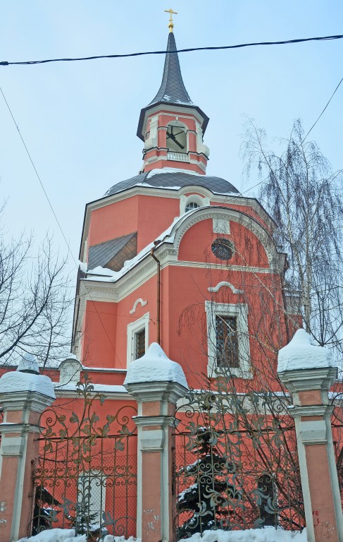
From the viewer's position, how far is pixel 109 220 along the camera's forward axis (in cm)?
1911

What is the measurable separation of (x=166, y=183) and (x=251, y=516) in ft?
45.4

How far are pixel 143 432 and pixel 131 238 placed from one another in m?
12.7

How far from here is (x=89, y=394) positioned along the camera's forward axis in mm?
6398

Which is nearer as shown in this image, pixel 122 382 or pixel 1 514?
pixel 1 514

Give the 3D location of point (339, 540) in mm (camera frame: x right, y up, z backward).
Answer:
(1488, -2381, -4875)

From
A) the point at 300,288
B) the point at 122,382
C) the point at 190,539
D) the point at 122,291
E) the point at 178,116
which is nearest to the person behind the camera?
the point at 190,539

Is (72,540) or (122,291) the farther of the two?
(122,291)

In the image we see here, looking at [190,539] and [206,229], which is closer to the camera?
[190,539]

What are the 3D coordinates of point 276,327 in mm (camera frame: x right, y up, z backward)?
(1833, -990, -9633)

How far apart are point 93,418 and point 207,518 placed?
1694 millimetres

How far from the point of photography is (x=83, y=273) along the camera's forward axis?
18.6 meters

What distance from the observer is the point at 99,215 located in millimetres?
19484

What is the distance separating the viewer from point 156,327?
45.1 ft

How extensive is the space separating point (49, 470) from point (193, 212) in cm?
892

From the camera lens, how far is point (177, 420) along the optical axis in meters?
5.99

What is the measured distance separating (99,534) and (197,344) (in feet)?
25.3

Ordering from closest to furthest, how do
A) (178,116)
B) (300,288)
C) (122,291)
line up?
(300,288) < (122,291) < (178,116)

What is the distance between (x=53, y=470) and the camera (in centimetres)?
604

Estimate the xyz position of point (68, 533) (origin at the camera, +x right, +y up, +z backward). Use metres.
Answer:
(-1.05, -2.69, -5.65)

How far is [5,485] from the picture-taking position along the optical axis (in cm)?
597

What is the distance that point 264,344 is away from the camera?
929cm

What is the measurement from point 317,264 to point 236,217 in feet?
17.8
